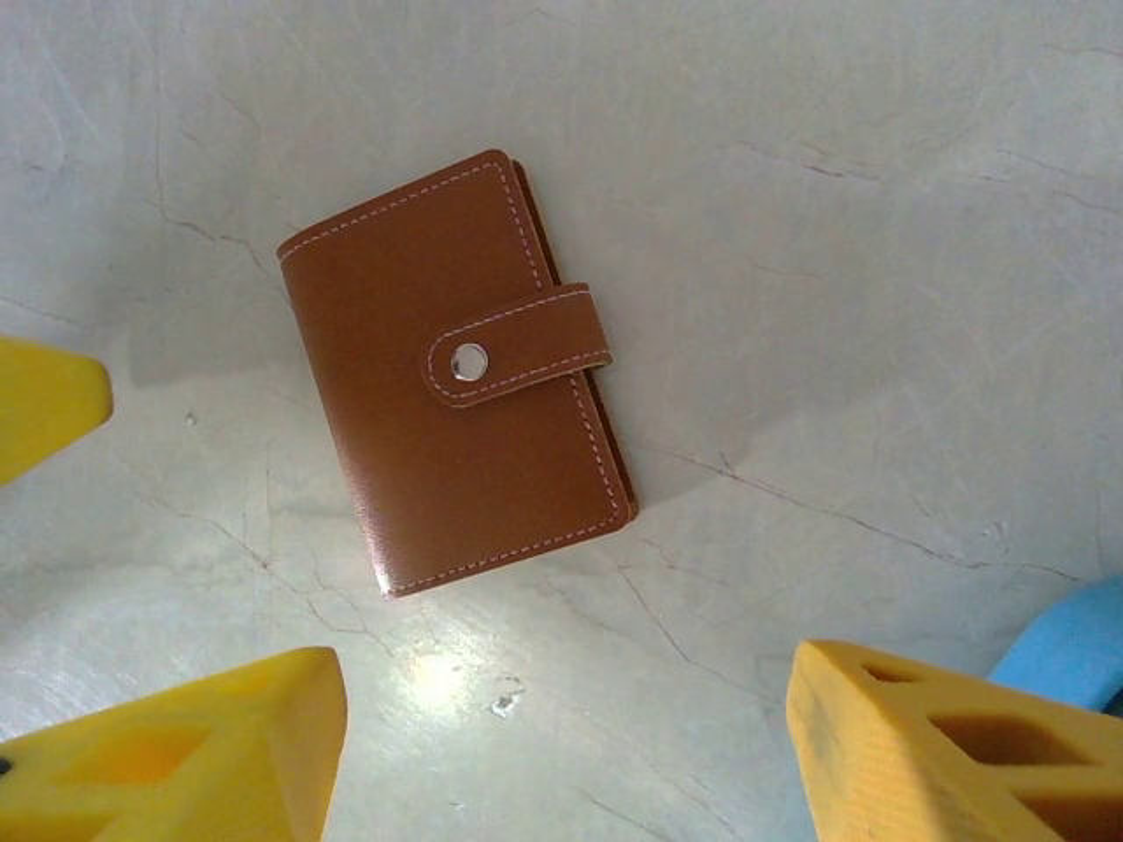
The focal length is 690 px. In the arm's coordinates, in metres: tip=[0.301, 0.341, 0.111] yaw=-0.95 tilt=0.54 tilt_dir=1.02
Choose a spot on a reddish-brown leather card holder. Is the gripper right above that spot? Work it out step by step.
Reddish-brown leather card holder: pixel (453, 355)
Spot straight below the gripper: (644, 564)
Gap right in the picture ≈ -0.046 m
Gap up in the picture ≈ 0.055 m
Picture right, in the arm's axes = (cos(yaw), sin(yaw)) = (cos(-0.95), sin(-0.95)) = (0.582, -0.813)
Picture up, in the arm's axes = (-sin(yaw), cos(yaw)) = (0.813, 0.582)
Move = gap right · picture right + gap up · picture up = -0.046 · (0.582, -0.813) + 0.055 · (0.813, 0.582) = (0.018, 0.069) m
Target = tip + move = (0.301, 0.341) + (0.018, 0.069) = (0.319, 0.410) m
Distance to move = √(0.018² + 0.069²) = 0.071 m
Lined up (within 0.02 m)? 0.071 ≥ 0.02, so no
